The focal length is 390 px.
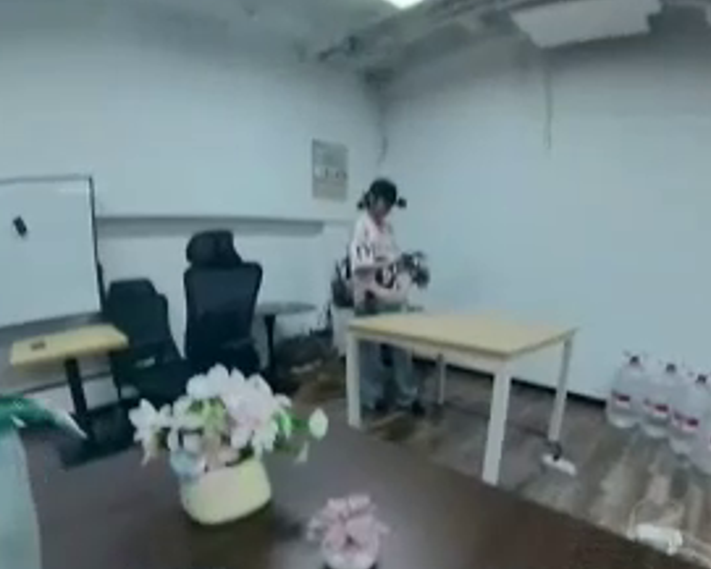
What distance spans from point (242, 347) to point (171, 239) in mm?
1561

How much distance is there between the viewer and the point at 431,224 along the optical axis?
390.6cm

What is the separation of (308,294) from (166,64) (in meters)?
2.306

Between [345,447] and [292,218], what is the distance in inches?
124.83

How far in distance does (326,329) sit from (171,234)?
1671 millimetres

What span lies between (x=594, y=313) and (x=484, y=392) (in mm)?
1080

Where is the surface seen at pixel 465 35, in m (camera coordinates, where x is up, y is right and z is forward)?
(2.376, 0.996, 3.562)

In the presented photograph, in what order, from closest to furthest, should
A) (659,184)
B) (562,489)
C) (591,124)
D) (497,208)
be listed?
(562,489), (659,184), (591,124), (497,208)

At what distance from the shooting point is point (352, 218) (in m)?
4.132

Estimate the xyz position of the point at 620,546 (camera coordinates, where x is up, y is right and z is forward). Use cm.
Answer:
(-31.6, 34.8, 37.5)

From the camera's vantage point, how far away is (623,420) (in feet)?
7.803

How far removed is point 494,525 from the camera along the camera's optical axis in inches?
17.34

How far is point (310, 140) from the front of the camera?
147.41 inches

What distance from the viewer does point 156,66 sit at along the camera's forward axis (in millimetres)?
2775

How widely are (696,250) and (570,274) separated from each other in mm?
946

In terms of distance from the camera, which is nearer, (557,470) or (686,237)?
(557,470)

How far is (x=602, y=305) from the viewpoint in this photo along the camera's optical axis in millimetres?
2777

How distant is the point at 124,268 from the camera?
108.43 inches

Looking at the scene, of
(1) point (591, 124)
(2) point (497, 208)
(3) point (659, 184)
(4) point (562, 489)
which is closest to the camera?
(4) point (562, 489)

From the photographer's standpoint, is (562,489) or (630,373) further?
(630,373)

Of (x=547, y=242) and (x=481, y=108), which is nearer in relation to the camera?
(x=547, y=242)

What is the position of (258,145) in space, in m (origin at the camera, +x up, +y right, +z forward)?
(1.202, -0.812, 3.402)

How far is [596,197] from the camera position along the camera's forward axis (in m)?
2.812
